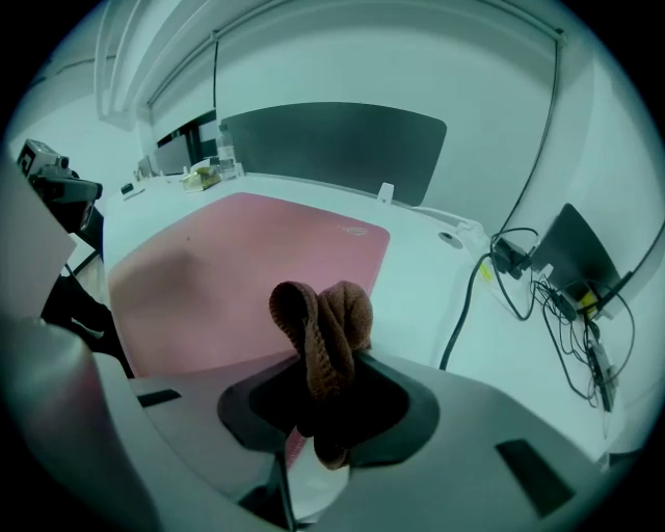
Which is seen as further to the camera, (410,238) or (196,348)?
(410,238)

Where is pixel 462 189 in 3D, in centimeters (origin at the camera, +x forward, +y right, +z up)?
(31.5, 33.9, 20.8)

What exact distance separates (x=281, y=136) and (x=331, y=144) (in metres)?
0.185

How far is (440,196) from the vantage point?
0.357 metres

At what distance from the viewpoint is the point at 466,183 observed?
0.991 feet

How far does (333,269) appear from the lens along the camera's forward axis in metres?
0.211

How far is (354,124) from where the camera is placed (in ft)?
1.061

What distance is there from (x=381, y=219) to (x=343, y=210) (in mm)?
91

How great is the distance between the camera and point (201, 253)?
210 millimetres

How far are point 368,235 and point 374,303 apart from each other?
14.9cm

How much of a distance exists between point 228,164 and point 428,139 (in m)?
0.674

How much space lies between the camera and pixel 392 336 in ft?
0.492

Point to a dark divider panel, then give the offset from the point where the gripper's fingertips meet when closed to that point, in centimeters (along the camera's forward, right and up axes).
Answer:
(333, 147), offset (27.9, 0.7, 40.5)

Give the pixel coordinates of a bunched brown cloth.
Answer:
(323, 334)

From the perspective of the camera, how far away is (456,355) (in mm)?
133

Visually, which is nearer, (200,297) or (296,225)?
(200,297)

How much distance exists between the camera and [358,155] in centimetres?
37.7

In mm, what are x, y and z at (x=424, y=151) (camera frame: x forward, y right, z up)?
(303, 227, 293)
